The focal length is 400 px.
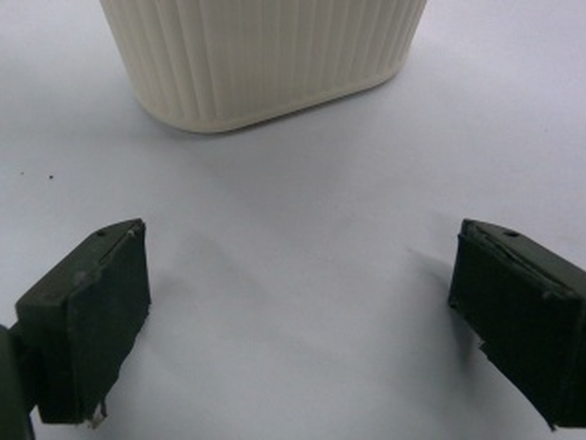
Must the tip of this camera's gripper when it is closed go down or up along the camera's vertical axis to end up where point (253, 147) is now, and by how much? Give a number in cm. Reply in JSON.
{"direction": "up", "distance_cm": 2.9}

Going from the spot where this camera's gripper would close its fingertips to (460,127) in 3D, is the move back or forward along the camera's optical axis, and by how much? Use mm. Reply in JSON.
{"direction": "forward", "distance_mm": 22}

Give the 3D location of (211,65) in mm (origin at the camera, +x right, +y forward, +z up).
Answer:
(-22, 105, 42)

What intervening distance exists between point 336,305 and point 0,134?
4.68 inches

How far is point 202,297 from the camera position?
103 mm

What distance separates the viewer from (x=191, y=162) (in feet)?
0.401

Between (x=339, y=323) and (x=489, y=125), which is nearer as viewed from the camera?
(x=339, y=323)

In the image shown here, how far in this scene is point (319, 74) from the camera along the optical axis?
4.85 inches

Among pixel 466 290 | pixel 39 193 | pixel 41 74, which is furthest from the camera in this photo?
pixel 41 74

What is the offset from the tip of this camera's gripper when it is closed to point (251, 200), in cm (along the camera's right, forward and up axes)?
(-1.3, 0.5, 1.2)

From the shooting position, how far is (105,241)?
7.6 centimetres

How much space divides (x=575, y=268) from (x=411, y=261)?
4.5 centimetres

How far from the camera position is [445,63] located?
0.148 metres

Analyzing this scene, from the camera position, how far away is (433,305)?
10.7 centimetres

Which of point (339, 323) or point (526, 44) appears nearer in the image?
point (339, 323)

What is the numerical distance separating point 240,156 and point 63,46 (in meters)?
0.084

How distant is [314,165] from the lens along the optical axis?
4.91 inches

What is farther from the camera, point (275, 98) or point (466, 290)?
point (275, 98)

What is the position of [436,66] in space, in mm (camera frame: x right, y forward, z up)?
(52, 147, 55)

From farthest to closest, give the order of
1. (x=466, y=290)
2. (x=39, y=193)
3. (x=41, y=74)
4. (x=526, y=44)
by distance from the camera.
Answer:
(x=526, y=44), (x=41, y=74), (x=39, y=193), (x=466, y=290)

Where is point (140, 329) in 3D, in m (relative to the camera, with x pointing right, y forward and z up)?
(-0.037, 0.093, -0.026)

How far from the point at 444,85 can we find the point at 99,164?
0.391 feet

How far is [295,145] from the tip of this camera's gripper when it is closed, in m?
0.034

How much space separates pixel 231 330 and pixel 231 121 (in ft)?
0.208

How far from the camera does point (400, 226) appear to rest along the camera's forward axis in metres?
0.117

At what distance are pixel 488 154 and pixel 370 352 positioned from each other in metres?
0.075

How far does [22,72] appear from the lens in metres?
0.135
